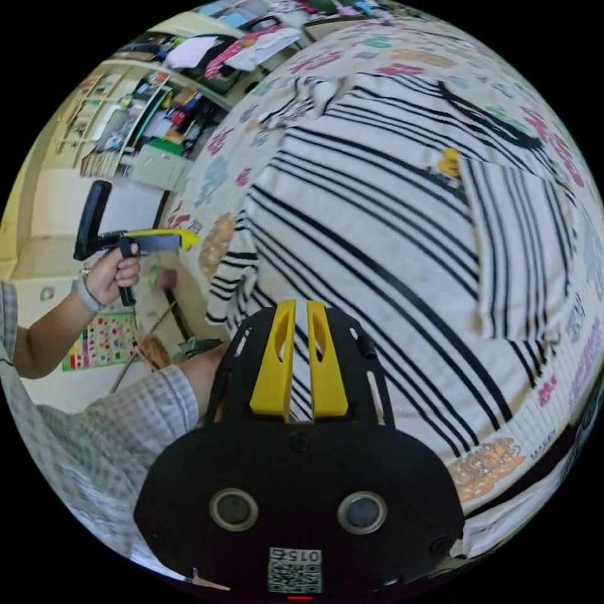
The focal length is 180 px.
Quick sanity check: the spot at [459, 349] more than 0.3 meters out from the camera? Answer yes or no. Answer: no
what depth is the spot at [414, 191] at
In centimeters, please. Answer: about 14.8 centimeters
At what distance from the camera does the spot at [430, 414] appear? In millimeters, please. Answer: about 150 millimeters
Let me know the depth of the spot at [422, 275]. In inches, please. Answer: about 6.0 inches
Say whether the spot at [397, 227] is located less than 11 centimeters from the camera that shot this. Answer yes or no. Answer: no
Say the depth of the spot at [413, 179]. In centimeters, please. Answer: about 14.6 centimeters
